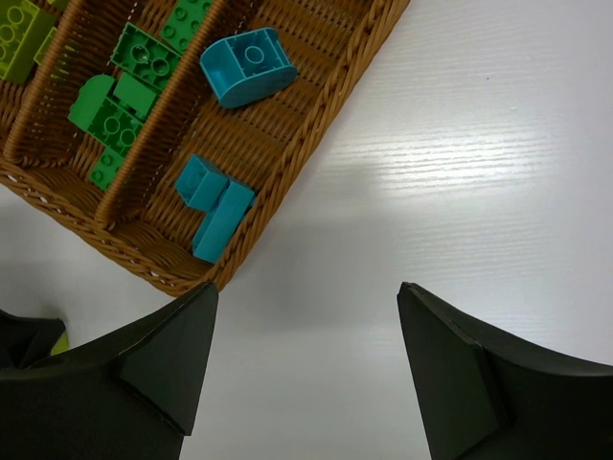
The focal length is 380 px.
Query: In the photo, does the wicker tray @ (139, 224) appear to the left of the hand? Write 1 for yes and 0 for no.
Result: 1
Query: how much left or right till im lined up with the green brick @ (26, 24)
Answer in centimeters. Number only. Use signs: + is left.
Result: +21.8
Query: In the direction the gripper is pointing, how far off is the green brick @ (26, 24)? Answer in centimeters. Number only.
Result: 23.5
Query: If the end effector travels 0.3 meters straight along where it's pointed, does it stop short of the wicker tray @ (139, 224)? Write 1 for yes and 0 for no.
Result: 0
